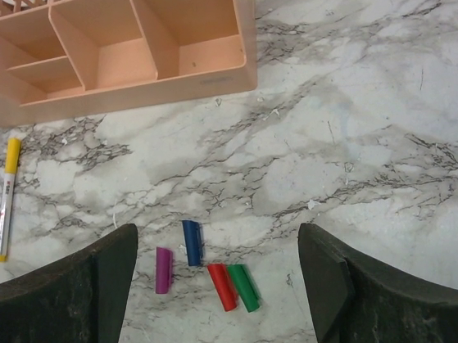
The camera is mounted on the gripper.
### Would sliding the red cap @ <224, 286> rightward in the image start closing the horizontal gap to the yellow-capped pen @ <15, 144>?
no

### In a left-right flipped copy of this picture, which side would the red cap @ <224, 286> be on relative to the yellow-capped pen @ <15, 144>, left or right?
left

